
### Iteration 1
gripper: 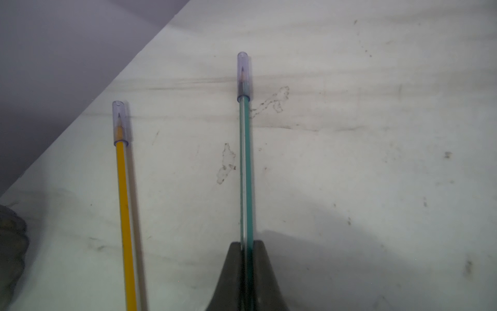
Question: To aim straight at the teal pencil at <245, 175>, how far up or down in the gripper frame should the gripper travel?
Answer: Up: 0.9 inches.


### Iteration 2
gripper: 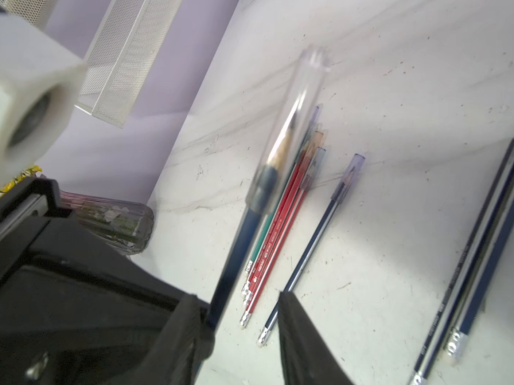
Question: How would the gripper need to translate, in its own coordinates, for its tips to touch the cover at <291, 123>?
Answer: Right: 0.6 inches, up: 2.6 inches and forward: 0.3 inches.


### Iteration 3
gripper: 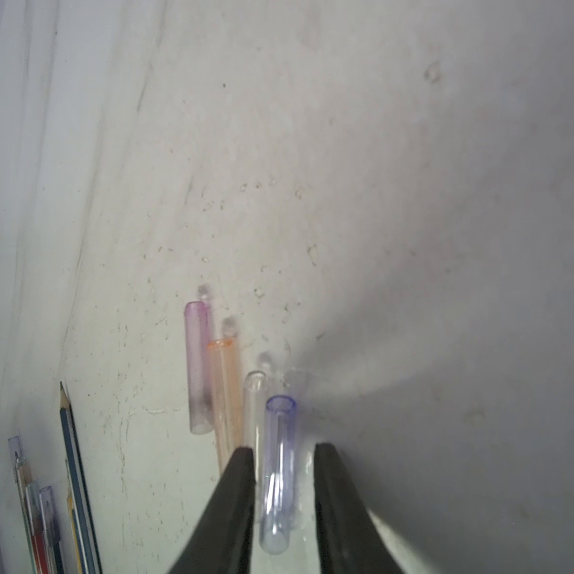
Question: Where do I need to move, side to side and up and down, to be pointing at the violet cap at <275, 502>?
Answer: Left: 0.1 inches and down: 0.8 inches.


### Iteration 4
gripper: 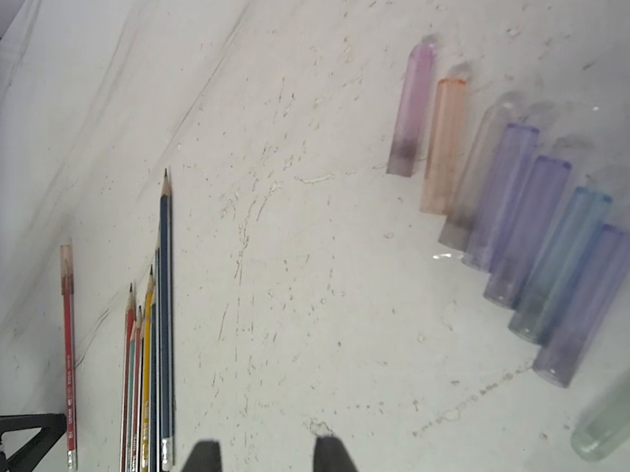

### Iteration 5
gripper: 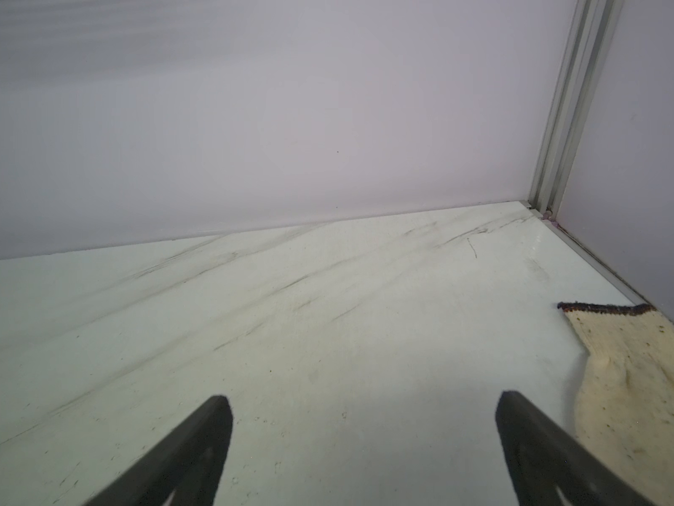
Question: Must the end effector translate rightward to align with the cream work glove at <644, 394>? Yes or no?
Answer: Yes.

